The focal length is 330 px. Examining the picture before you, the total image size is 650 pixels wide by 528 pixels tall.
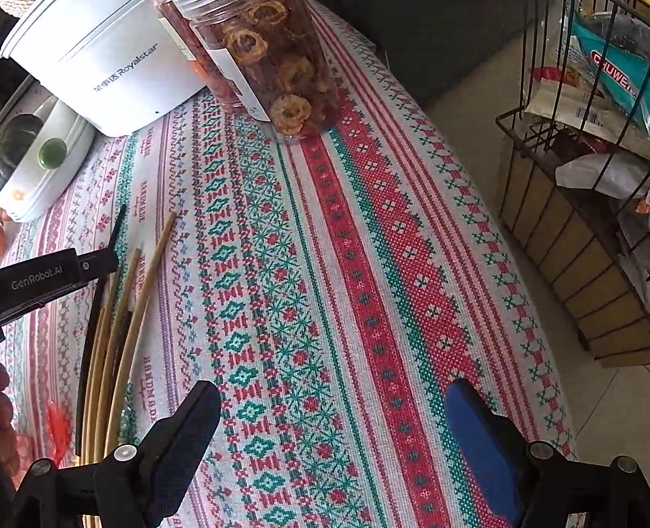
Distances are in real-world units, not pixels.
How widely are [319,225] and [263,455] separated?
0.382 ft

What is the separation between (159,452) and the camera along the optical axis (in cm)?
6.8

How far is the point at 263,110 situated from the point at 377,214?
0.089 meters

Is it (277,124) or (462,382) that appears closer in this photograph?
(462,382)

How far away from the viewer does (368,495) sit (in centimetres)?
11.3

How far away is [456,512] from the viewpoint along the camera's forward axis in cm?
9.7

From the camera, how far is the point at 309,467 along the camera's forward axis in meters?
0.125

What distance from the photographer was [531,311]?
130 mm

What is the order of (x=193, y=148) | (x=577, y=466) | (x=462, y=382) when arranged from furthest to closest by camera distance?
(x=193, y=148) → (x=462, y=382) → (x=577, y=466)

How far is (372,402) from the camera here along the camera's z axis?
0.424 feet

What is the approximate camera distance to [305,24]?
137 mm

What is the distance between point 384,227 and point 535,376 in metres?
0.098

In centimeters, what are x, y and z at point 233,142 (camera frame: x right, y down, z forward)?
(-6.4, -8.6, 21.8)

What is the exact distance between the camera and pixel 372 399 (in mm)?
130

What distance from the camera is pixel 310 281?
6.31 inches

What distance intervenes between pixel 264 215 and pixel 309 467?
13.2 cm

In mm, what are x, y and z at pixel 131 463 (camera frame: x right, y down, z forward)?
(-49, 48, 61)

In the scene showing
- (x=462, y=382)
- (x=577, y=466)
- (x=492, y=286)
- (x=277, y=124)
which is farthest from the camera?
(x=277, y=124)

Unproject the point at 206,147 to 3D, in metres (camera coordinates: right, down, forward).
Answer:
(-0.087, -0.088, 0.225)

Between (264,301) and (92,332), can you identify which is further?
(92,332)

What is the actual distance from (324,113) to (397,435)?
0.178 metres

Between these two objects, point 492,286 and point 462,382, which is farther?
point 492,286

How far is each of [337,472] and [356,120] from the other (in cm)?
19.3
